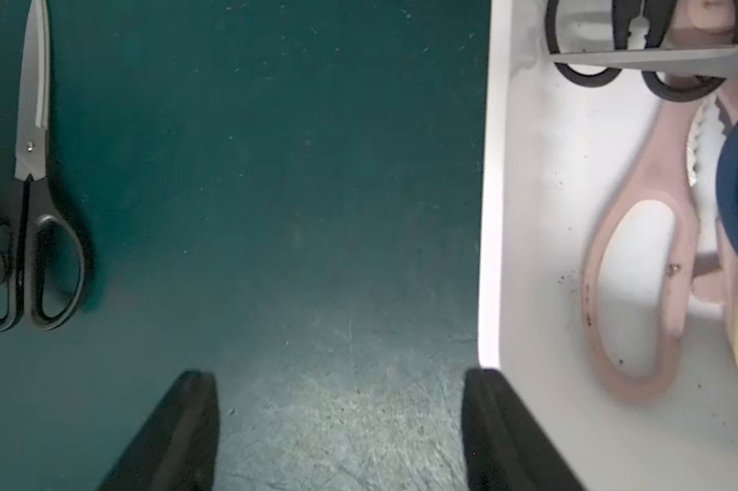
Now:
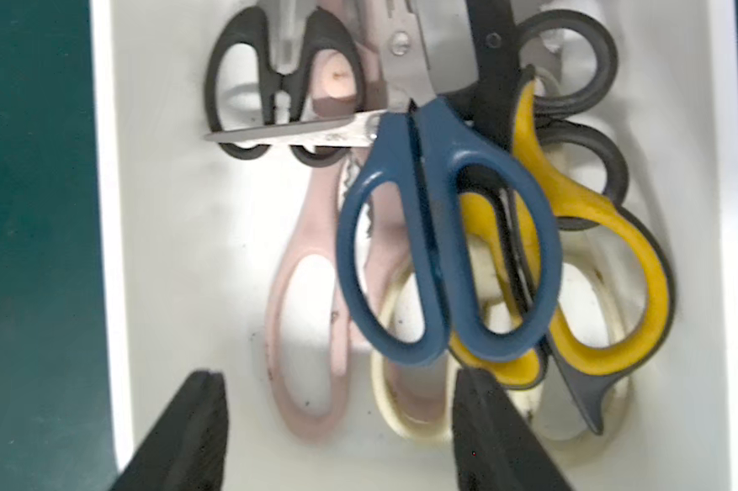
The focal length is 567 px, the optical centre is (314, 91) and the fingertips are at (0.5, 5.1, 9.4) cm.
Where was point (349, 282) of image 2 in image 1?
[735, 223]
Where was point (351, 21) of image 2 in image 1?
out of view
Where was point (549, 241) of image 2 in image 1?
out of view
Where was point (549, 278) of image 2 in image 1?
out of view
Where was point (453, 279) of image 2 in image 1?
out of view
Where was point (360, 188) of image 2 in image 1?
out of view
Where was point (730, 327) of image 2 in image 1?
out of view
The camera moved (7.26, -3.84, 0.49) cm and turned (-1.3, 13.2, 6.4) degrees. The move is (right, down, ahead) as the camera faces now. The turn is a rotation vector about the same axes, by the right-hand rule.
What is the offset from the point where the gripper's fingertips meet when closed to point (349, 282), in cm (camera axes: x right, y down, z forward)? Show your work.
Match in image 1: (735, 223)
Lens distortion: small
Corrected for the turn = (735, 223) rotated by (1.3, -13.2, -6.4) degrees = (568, 159)
Parallax in x = 568 − 349 = 219 px
Pixels from centre = 568 − 314 = 254 px
Depth = (focal length × move right − pixels from centre × move ahead) ÷ parallax = (567 × 7.26 − 254 × 0.49) ÷ 219 = (4116.42 − 124.46) ÷ 219 = 3991.96 ÷ 219 = 18.2 cm
Right of the camera ≈ 1.1 cm
Down from the camera ≈ 5.7 cm
Offset = (right, down, depth) − fingertips = (1.1, 5.7, 18.2) − (0.5, 5.1, 9.4) = (0.6, 0.6, 8.8) cm
Between the fingers? no
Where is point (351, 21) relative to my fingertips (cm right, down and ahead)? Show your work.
Match in image 1: out of view, so can't triangulate
Depth by eye ≈ 20.9 cm
Right of the camera ≈ 1.4 cm
Down from the camera ≈ -2.4 cm
Offset = (right, down, depth) − fingertips = (1.4, -2.4, 20.9) − (0.5, 5.1, 9.4) = (0.9, -7.5, 11.5) cm
Between the fingers? no
